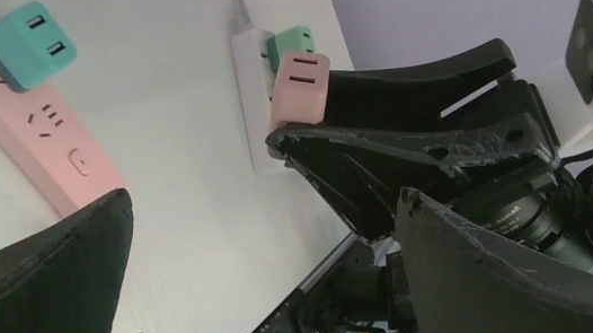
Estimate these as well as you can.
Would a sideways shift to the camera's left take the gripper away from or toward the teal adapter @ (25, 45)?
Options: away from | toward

toward

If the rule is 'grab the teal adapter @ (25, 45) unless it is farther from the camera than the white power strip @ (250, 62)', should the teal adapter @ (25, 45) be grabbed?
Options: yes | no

yes

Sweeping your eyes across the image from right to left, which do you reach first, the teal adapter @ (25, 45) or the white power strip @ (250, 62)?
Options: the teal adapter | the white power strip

the white power strip

